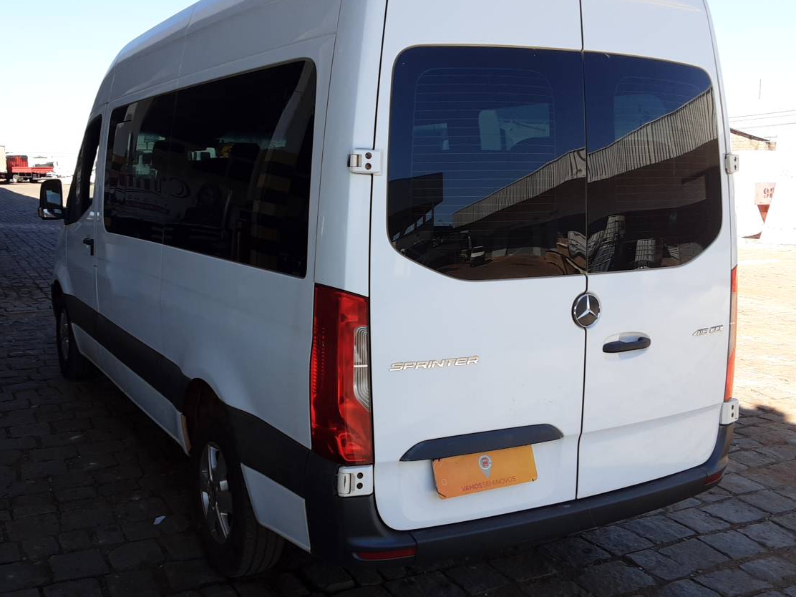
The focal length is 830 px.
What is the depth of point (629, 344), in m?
2.906
